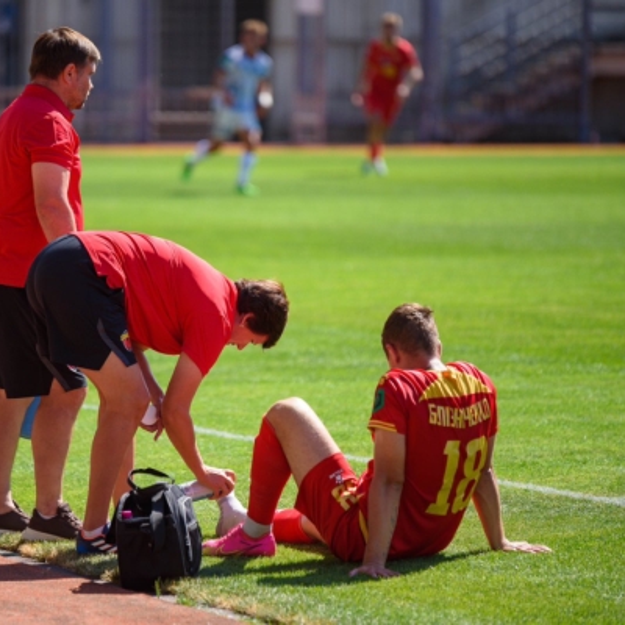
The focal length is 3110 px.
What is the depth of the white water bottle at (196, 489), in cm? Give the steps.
Edge pixels: (179, 484), (212, 497)
Physical size ≈ 14.6 cm
Size in the image = √((212 − 179)² + (497 − 484)²) = 35 px
Distance from the camera = focal length × physical size ÷ size in the image = 3110 × 14.6 ÷ 35 = 1297.3 cm
